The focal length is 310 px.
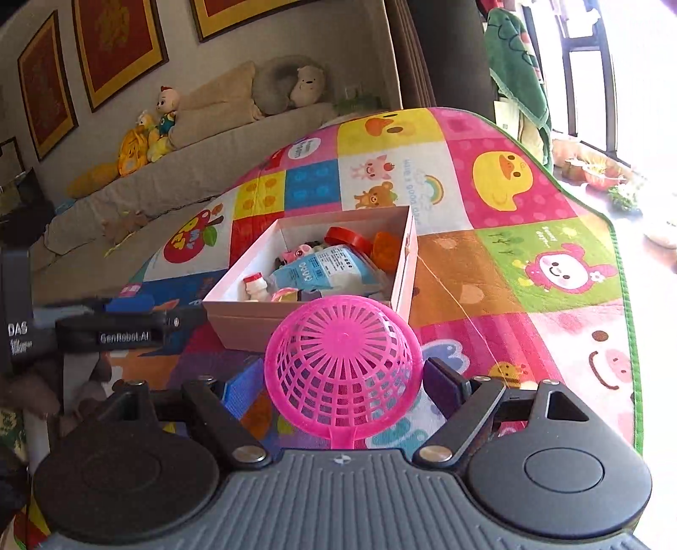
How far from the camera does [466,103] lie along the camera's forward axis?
0.872 m

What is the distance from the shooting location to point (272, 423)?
249mm

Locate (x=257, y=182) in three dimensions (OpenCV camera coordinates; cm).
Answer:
(-16.4, -19.8, 56.9)

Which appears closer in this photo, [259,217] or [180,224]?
[259,217]

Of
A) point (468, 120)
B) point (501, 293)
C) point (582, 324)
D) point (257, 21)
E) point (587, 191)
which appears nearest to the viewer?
point (582, 324)

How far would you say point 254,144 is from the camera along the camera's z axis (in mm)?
1165

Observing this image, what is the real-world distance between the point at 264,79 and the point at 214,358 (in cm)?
124.2

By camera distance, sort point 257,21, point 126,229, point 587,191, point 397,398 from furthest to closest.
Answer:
point 587,191, point 126,229, point 257,21, point 397,398

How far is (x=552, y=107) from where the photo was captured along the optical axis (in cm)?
221.0

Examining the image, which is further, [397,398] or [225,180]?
[225,180]

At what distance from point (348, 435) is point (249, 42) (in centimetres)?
158.1

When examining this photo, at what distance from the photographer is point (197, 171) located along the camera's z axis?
124.5 cm

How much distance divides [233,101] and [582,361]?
1447 millimetres

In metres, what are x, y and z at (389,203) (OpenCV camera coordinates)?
(0.077, -0.134, 0.500)

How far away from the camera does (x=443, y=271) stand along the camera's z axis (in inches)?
14.61

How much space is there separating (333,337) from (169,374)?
0.294 meters

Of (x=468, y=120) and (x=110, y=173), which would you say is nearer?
(x=468, y=120)

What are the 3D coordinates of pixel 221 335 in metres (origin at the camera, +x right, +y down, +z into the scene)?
(-0.133, 0.055, 0.327)

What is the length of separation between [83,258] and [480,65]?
2.030m

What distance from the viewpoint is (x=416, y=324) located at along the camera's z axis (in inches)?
12.20

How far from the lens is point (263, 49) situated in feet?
3.621

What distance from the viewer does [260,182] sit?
1.860ft

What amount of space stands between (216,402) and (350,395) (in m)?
0.058
